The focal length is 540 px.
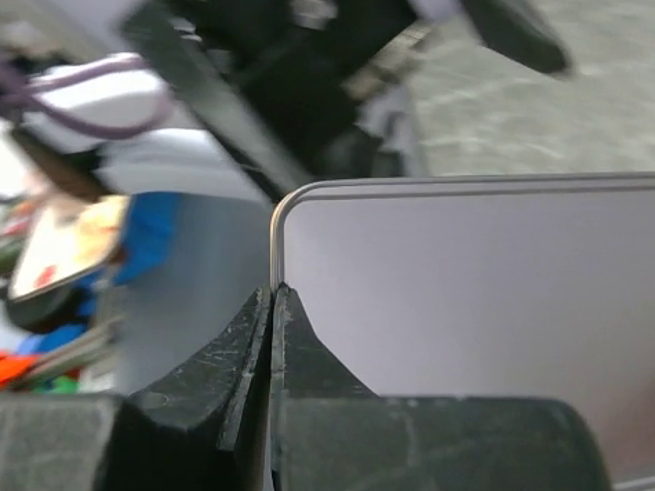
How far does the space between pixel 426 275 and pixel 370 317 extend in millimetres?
24

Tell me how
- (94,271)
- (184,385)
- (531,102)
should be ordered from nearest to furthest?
(184,385) < (531,102) < (94,271)

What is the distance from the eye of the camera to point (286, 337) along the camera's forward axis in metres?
0.10

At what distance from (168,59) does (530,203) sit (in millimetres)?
143

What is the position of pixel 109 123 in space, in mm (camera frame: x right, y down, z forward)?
(-169, -95, 408)

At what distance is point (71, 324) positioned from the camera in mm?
1023

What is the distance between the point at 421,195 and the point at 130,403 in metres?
0.15

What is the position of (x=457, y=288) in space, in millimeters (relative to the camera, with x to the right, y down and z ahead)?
(43, 14, 184)

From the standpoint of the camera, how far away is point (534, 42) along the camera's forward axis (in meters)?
0.18

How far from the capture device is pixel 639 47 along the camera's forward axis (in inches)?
19.78

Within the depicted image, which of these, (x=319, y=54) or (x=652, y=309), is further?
(x=319, y=54)

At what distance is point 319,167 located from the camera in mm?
257

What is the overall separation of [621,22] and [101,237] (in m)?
0.63

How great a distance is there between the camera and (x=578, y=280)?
0.19 metres

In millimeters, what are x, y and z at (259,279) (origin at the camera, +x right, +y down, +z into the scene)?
(-84, 41, 669)

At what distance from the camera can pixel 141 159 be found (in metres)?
0.47

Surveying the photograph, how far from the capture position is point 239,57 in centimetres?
23.3

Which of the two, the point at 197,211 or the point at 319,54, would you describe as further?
the point at 197,211

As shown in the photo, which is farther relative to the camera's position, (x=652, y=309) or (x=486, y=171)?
(x=486, y=171)

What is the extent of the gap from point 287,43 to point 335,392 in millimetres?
190

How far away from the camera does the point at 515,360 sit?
188 millimetres

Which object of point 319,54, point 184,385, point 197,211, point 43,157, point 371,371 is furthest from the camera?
point 197,211

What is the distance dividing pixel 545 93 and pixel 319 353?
524 millimetres
